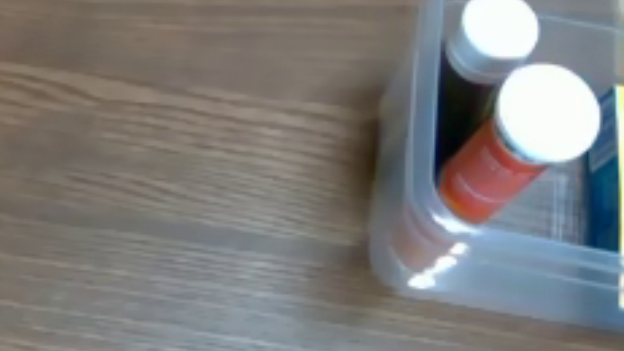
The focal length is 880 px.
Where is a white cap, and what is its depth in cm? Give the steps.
Pixel: (549, 109)
Edges: (495, 114), (598, 114)
Span in the image = 598 − 495 = 103 px
Real span ≈ 3.5 cm
Distance from the camera = focal length × real span / span in the image = 880 × 3.5 / 103 = 29.9 cm
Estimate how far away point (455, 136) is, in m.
0.371
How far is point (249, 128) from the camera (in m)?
0.432
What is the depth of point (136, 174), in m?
0.418
